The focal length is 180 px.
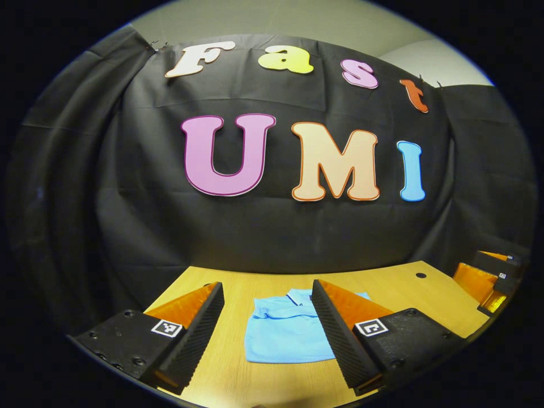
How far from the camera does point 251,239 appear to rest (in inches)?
23.45

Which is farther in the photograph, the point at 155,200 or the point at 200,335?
the point at 155,200

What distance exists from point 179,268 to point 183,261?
3.8 cm

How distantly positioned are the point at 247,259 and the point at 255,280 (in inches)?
3.48

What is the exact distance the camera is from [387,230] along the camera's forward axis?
604mm

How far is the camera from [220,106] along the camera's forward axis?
53.0 centimetres

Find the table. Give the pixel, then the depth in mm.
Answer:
(405, 289), 435 mm

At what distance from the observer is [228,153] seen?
547mm

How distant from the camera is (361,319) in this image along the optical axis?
2.81 inches

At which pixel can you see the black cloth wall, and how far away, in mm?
(269, 233), 592 mm

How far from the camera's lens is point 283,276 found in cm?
59.8

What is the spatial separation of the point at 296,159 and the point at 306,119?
0.175 metres

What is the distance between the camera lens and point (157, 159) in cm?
52.9

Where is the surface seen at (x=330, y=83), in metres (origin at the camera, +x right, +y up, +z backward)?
(0.239, 0.563, -0.555)

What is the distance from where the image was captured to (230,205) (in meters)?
0.569

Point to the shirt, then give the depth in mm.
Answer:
[287, 334], 307 mm

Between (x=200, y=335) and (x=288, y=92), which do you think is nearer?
(x=200, y=335)

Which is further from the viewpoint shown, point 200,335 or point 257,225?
point 257,225

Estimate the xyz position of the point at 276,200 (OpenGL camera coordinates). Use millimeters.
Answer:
(13, 11, -571)

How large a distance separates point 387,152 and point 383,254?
1.532 feet
